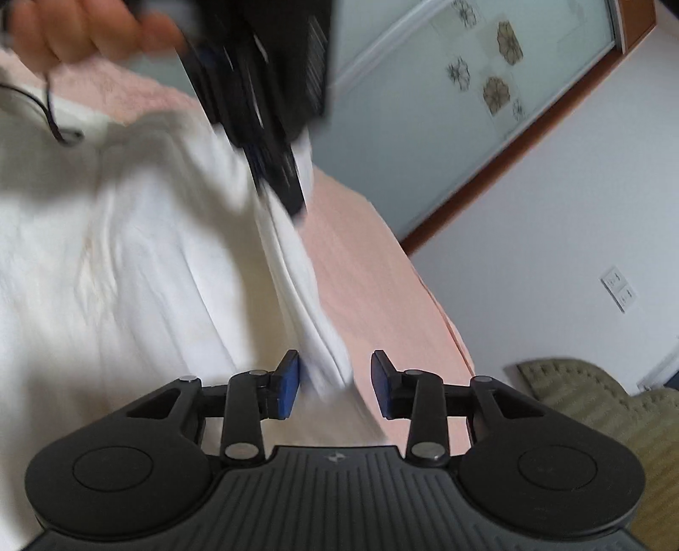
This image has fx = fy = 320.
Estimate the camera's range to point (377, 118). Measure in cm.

96.7 centimeters

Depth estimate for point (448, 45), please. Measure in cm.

78.2 centimeters

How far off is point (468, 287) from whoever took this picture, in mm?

1402 millimeters

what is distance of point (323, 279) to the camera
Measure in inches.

13.4 inches

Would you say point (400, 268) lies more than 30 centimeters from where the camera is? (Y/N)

Y

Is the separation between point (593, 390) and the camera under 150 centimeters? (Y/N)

Y

